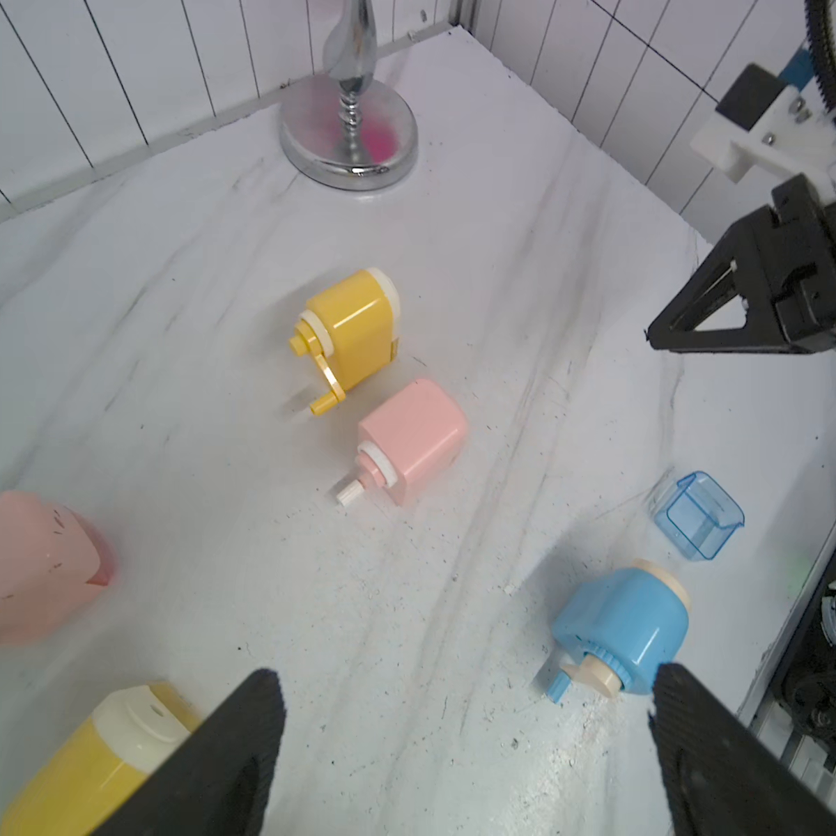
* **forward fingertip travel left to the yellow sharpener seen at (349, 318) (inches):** 10.8
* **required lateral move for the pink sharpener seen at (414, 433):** left
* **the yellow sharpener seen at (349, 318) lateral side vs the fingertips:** left
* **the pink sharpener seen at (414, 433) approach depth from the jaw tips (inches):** 8.5
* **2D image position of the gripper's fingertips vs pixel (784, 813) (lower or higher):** higher
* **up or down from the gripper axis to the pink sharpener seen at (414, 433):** down
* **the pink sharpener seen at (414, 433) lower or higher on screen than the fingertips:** higher
